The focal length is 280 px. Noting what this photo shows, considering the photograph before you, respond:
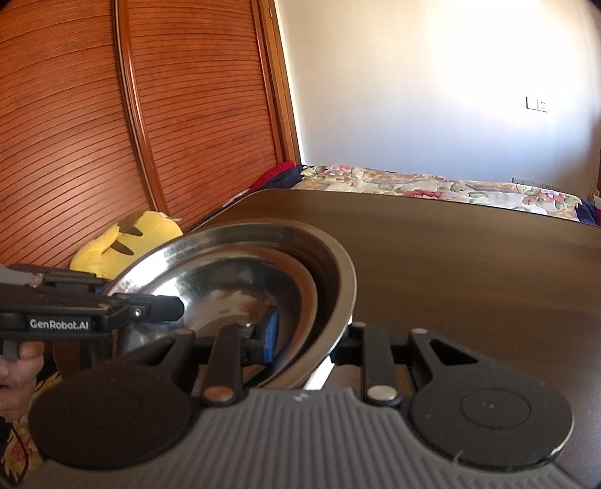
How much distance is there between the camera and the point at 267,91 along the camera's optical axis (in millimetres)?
1182

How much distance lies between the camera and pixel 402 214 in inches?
14.53

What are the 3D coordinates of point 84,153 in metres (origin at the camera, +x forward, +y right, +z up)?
(0.606, -0.643, 0.275)

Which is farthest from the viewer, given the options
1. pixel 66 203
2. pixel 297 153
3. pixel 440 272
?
pixel 297 153

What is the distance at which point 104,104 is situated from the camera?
0.617 meters

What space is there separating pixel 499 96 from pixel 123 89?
6.857 feet

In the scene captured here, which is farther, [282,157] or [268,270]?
[282,157]

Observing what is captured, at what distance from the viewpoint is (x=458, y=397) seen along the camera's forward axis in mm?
49

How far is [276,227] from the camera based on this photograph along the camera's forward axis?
7.30 inches

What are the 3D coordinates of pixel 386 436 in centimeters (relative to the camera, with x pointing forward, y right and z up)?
(4.3, 1.7, -3.7)

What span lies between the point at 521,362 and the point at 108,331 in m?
0.273

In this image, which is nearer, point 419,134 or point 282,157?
point 282,157

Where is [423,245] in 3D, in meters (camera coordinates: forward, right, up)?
(0.295, 0.139, 0.001)

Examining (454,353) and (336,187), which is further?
(336,187)

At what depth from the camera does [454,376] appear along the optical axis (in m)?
0.056

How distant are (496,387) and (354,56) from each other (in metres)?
2.255

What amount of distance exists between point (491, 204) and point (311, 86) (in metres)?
1.720

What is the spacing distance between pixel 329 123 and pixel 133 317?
7.419 ft

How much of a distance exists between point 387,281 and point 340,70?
2.122m

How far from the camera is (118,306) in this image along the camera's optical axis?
136mm

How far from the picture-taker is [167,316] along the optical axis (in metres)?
0.164

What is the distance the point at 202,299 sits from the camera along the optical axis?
0.188 meters

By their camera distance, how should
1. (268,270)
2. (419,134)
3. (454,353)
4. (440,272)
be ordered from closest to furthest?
(454,353) < (268,270) < (440,272) < (419,134)
